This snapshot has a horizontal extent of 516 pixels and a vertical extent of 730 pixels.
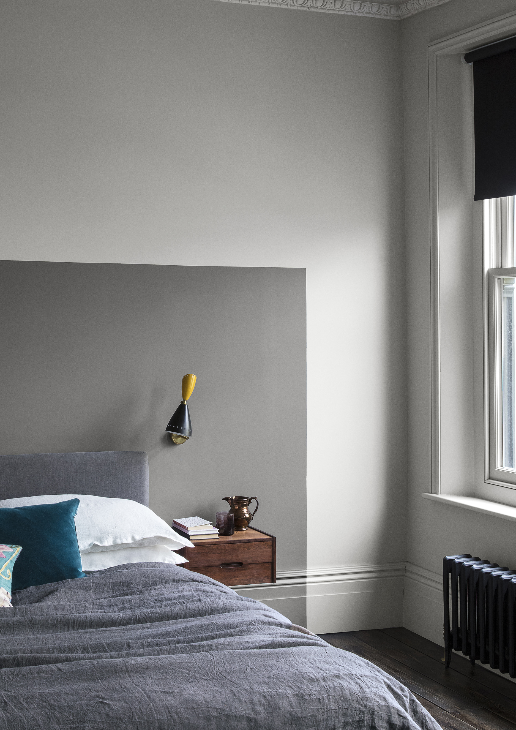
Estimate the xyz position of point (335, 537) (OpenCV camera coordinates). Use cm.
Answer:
(39, 87, 482)

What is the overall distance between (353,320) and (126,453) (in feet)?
4.44

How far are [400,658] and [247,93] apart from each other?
2790 millimetres

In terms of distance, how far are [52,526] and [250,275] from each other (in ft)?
5.39

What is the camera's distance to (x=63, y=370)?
429 cm

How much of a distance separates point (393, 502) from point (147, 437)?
4.49 ft

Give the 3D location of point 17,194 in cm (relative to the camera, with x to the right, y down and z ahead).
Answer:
(-109, -78, 418)

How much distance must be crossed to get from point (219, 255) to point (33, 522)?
5.31 ft

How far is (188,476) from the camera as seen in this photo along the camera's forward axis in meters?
4.51

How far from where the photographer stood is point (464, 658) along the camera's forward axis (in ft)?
14.7

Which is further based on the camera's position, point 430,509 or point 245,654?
point 430,509

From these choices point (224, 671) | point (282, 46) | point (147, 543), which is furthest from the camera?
point (282, 46)

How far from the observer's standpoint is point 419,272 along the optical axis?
482 centimetres

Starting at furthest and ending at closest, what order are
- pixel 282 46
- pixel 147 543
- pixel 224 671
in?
pixel 282 46 → pixel 147 543 → pixel 224 671

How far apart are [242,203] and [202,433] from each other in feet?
3.74

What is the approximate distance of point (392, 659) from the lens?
4428 millimetres

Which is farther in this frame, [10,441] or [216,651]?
[10,441]

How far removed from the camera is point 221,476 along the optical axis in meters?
4.58

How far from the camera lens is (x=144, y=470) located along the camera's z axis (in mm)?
4365

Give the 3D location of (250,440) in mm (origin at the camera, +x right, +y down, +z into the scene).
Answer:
(-41, 369, 4634)

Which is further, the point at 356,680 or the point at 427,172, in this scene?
the point at 427,172

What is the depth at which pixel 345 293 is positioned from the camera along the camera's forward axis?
189 inches

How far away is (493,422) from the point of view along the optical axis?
4597 mm
